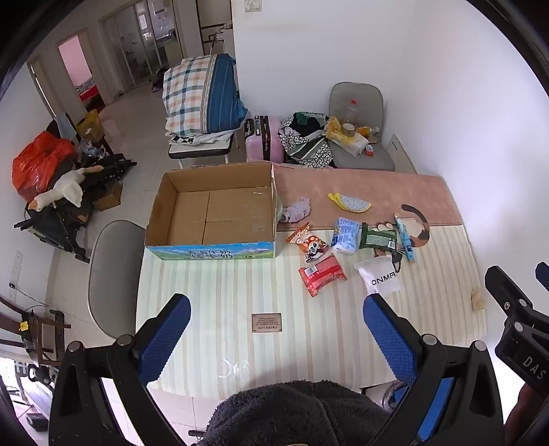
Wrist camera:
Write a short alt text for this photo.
An overhead view of a striped table holding an open cardboard box and several colourful packets, with robot arms in the foreground.

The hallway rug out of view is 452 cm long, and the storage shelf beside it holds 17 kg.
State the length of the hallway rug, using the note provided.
The hallway rug is 452 cm long.

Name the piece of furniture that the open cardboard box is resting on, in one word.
Table

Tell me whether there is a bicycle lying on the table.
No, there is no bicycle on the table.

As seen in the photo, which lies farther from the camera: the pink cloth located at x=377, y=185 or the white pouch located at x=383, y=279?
the pink cloth

